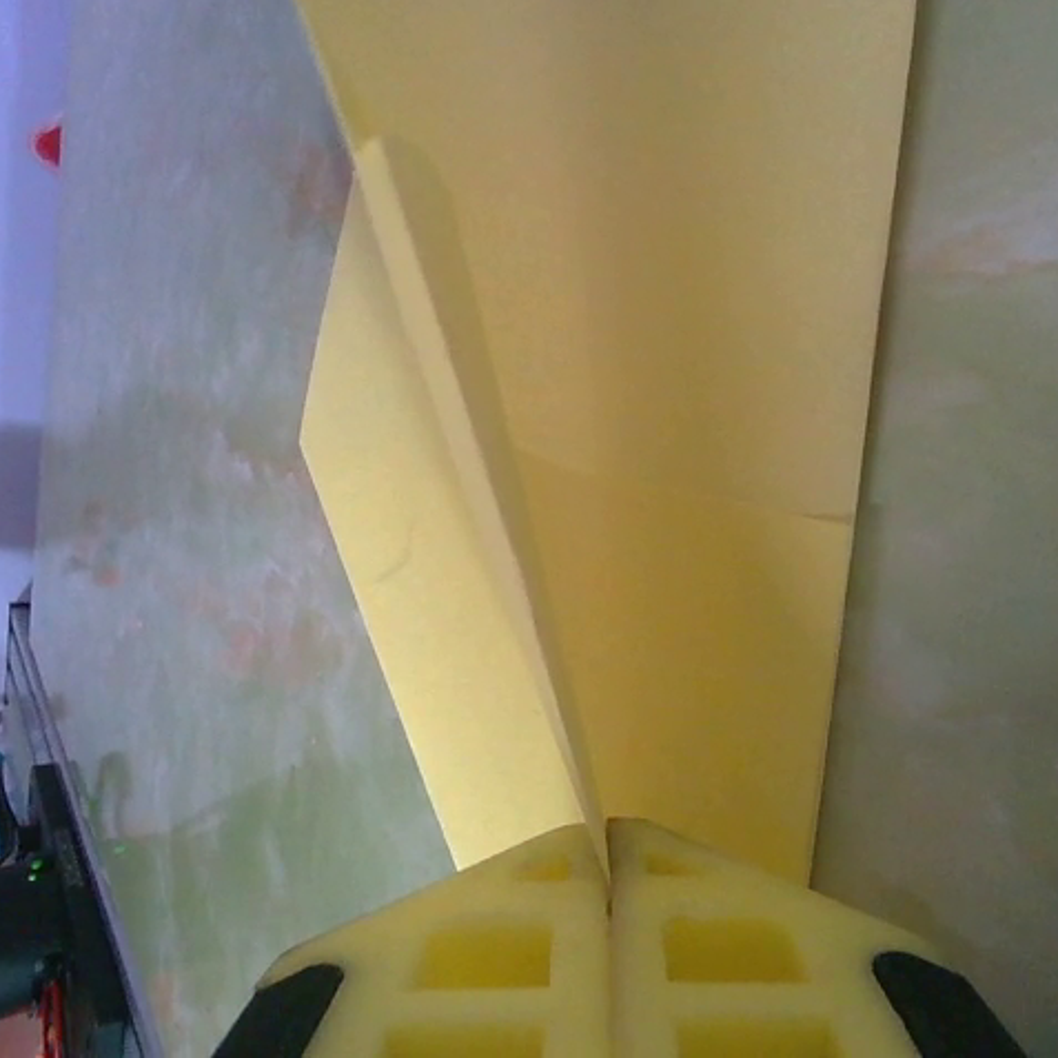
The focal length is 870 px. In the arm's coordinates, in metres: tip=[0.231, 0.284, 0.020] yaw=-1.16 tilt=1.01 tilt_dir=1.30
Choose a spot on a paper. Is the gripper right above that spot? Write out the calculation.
Paper: pixel (655, 327)
Where the gripper would land: (675, 849)
Error right in the image ≈ 0.010 m, ignoring height (the point only appears left of the landing spot because of the viewpoint)
Error up in the image ≈ 0.058 m
Image right, in the arm's axes = (cos(yaw), sin(yaw)) = (cos(-1.16), sin(-1.16)) = (0.399, -0.917)
Image up, in the arm's axes = (-sin(yaw), cos(yaw)) = (0.917, 0.399)
Move = error right × image right + error up × image up = 0.010 × (0.399, -0.917) + 0.058 × (0.917, 0.399) = (0.057, 0.014) m
Target = tip + move = (0.231, 0.284) + (0.057, 0.014) = (0.288, 0.298) m
Distance to move = √(0.057² + 0.014²) = 0.059 m
Lined up (within 0.02 m)? 0.059 ≥ 0.02, so no
